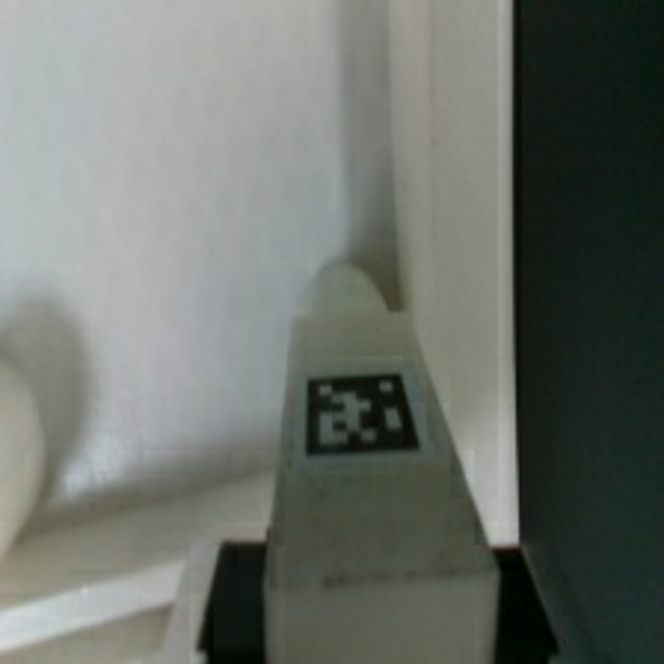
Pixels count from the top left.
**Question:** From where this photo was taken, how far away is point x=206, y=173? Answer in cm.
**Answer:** 14.3cm

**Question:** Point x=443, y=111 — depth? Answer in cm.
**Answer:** 11.7cm

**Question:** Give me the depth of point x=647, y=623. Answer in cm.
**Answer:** 17.4cm

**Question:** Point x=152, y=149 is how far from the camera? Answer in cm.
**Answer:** 14.1cm

